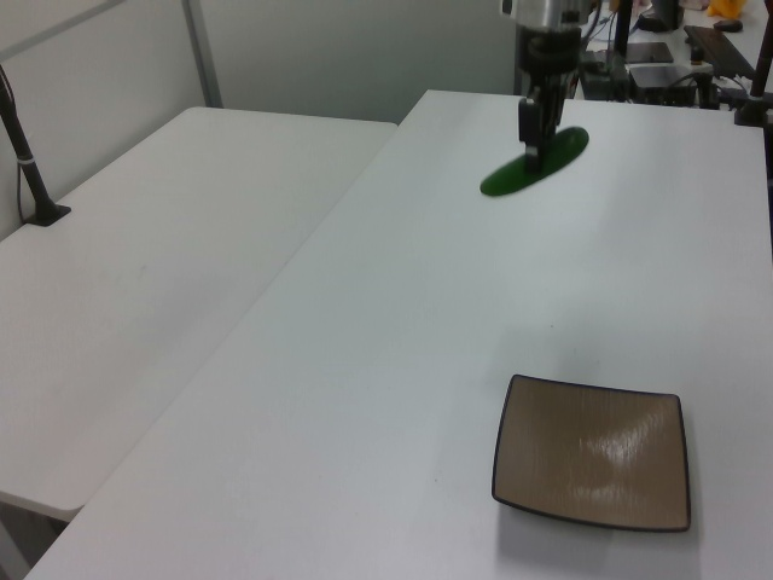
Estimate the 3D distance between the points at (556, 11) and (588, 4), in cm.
4.7
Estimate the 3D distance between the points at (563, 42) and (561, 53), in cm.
1.3
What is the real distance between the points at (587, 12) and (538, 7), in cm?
6.3
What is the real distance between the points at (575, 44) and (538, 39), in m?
0.047
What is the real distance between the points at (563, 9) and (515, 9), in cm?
7.3
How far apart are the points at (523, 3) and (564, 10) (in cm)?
5.2
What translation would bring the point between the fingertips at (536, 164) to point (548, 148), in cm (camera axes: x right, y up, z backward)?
1.7, 2.4, -0.4
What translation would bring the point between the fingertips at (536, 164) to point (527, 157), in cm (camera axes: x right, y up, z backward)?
-1.9, 0.4, 3.3
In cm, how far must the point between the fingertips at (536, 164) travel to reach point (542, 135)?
6.0
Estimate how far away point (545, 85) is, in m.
0.915
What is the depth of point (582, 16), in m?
0.880
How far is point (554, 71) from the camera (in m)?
0.906
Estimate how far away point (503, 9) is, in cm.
96.6
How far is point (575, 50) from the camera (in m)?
0.905
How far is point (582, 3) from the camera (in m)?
0.871
